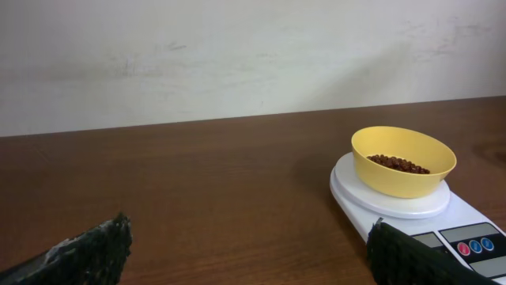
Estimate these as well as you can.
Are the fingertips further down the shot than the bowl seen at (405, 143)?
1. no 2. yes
2
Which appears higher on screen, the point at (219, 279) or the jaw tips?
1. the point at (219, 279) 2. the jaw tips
2
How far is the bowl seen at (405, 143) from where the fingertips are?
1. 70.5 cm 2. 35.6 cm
2
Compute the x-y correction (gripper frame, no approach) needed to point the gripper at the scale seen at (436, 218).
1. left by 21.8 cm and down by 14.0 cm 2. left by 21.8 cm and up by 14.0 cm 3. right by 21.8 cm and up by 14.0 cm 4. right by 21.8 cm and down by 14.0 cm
4
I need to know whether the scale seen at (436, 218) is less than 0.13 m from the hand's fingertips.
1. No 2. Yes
1
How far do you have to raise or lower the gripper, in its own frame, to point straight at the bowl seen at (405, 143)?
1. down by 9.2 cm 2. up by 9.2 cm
1
